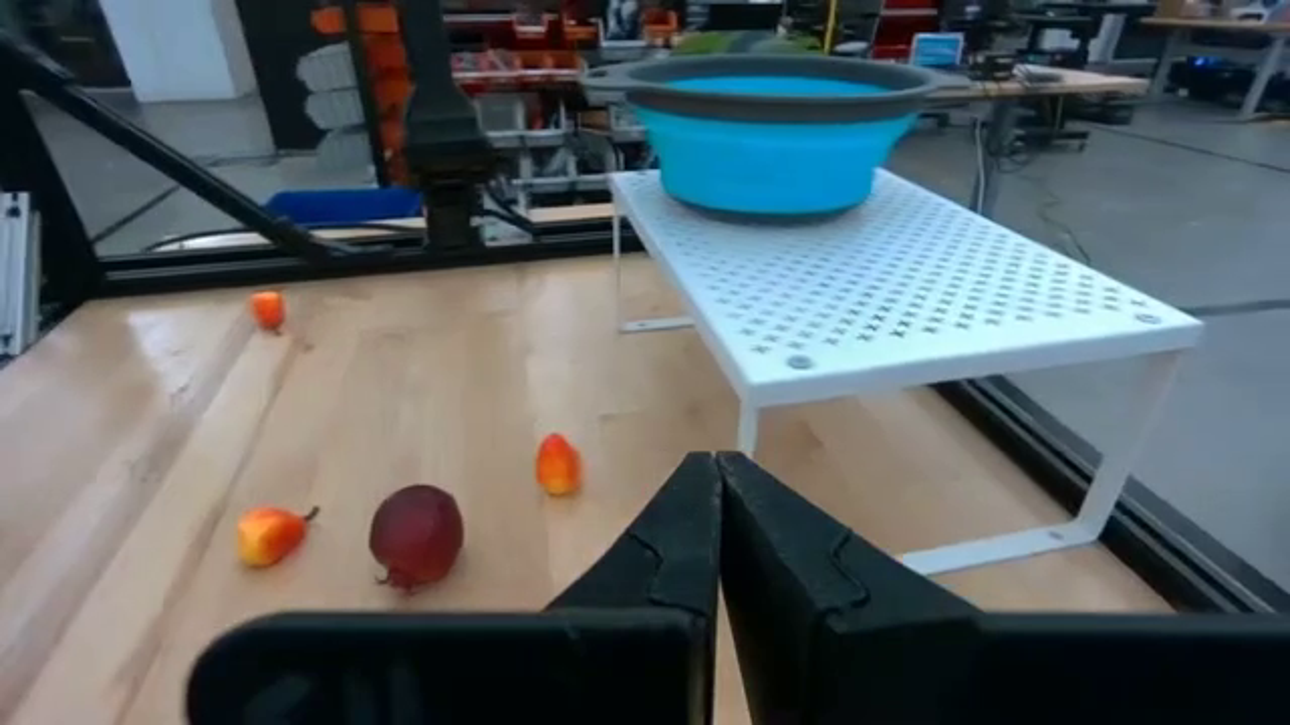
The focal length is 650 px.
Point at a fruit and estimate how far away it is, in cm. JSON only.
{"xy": [414, 540], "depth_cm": 32.4}
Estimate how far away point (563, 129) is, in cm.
222.4
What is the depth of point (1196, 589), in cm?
31.3
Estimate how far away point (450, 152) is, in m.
0.648
